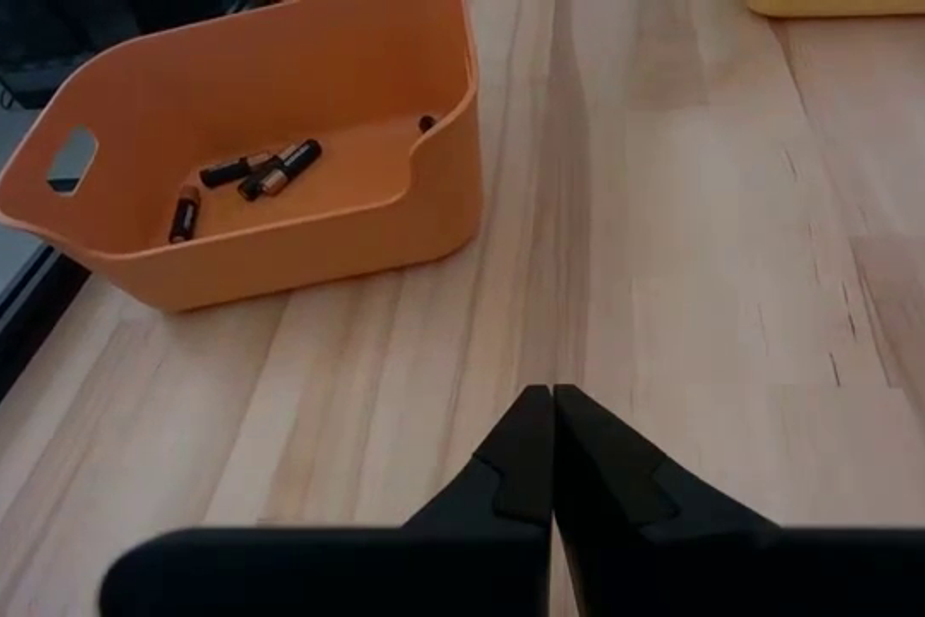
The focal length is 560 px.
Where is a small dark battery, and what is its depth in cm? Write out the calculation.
Pixel: (307, 153)
Edges: (263, 188), (318, 142)
Apparent size = sqrt((318 - 263)**2 + (188 - 142)**2) = 72 px
Actual size ~ 4.3 cm
Depth = focal length * actual size / apparent size = 560 * 4.3 / 72 = 33.4 cm
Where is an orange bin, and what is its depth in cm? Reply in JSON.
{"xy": [214, 91], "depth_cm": 31.8}
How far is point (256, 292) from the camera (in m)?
0.26
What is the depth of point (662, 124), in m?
0.30
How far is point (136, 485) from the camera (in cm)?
22.2
